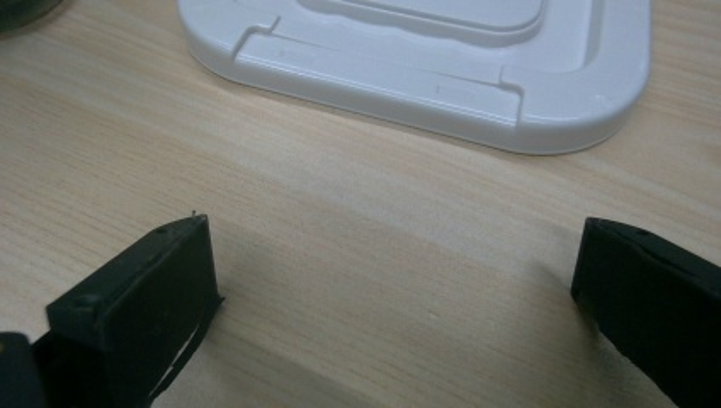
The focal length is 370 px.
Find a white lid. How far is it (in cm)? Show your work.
Pixel: (510, 109)
Edges: (225, 77), (647, 77)
Apparent size = 647 - 225 = 422 px
Physical size: about 13.7 cm
Depth = focal length * physical size / apparent size = 370 * 13.7 / 422 = 12.0 cm
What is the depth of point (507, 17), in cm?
12.8
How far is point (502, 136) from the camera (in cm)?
11.2
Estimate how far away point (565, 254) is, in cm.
10.1
